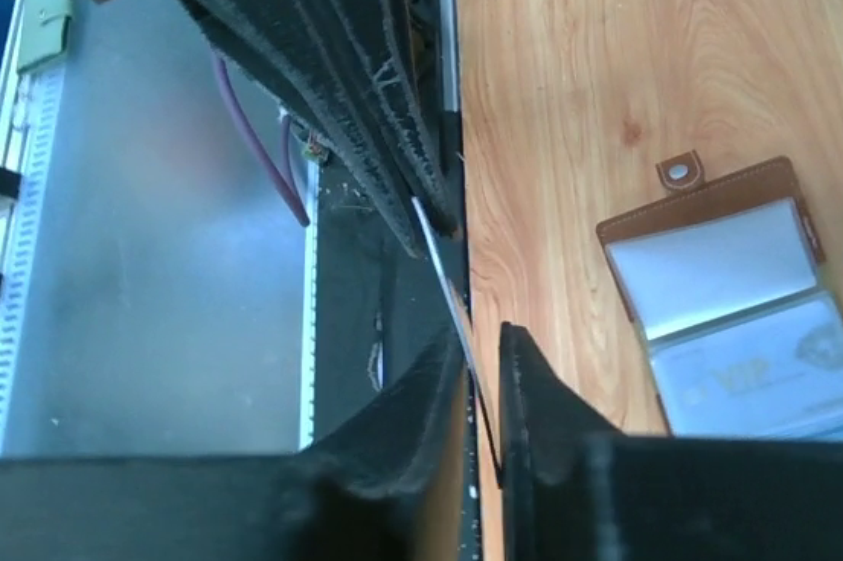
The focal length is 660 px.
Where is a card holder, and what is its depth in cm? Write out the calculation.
Pixel: (714, 255)
Edge pixels: (643, 346), (819, 280)
Apparent size = √((819 − 643)² + (346 − 280)²) = 188 px
True size ≈ 9.4 cm
Depth = focal length × true size / apparent size = 660 × 9.4 / 188 = 33.0 cm
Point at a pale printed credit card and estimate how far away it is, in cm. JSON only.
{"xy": [764, 378], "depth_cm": 32.4}
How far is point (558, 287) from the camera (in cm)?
39.9
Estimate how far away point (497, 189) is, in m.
0.434
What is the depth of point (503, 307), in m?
0.411
